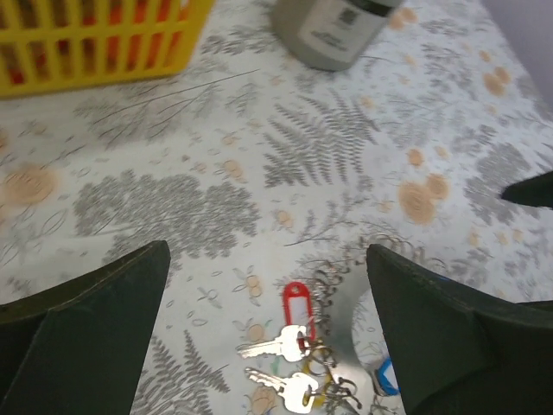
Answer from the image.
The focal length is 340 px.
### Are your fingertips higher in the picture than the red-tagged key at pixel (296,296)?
yes

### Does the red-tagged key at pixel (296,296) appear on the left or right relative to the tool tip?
right

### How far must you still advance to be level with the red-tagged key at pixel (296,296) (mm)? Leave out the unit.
36

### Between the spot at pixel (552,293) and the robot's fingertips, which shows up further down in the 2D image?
the spot at pixel (552,293)

